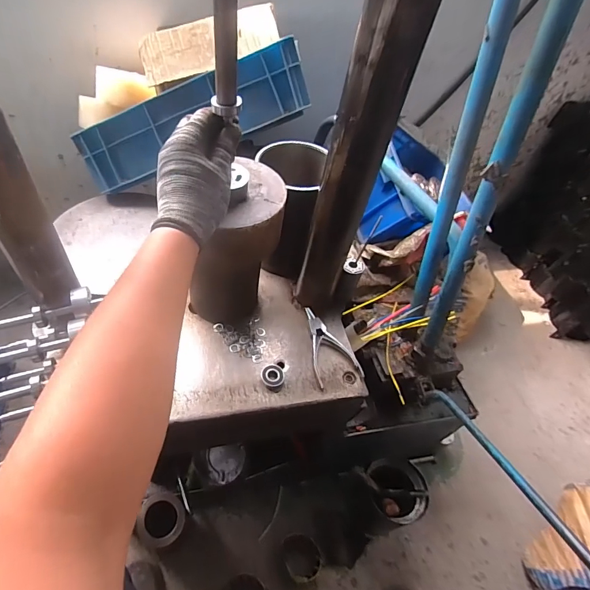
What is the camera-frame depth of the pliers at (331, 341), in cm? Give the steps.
Edge pixels: (305, 307), (362, 378)
Real span across the line of sight ~ 13.9 cm
Span in the image = sqrt((362 - 305)**2 + (378 - 307)**2) = 91 px
Focal length ~ 380 px
Distance from the camera = focal length * real span / span in the image = 380 * 13.9 / 91 = 58.0 cm
